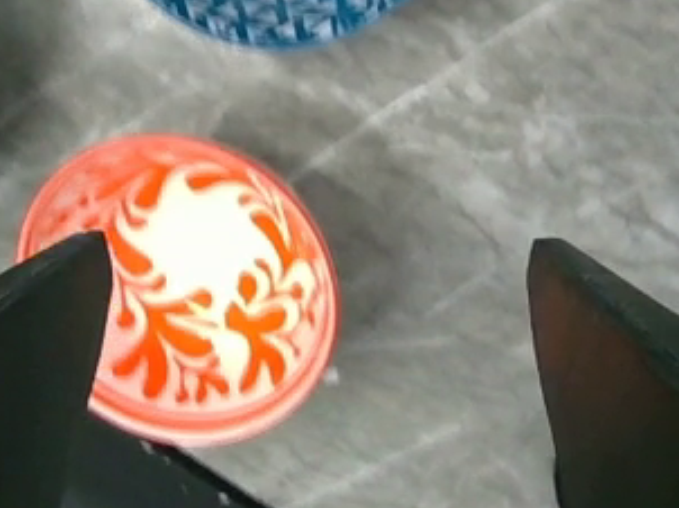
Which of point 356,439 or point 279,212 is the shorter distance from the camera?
Point 279,212.
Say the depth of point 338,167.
~342 mm.
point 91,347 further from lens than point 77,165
No.
